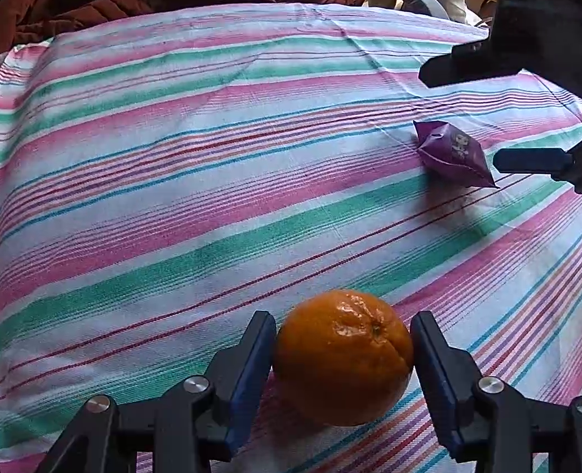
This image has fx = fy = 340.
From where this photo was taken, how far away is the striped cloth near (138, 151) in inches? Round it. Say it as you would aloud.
Seven inches.
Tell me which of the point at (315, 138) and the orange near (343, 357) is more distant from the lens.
The point at (315, 138).
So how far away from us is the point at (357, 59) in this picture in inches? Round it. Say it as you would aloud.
Eleven inches.
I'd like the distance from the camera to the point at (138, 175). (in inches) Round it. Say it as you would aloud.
Seven inches.
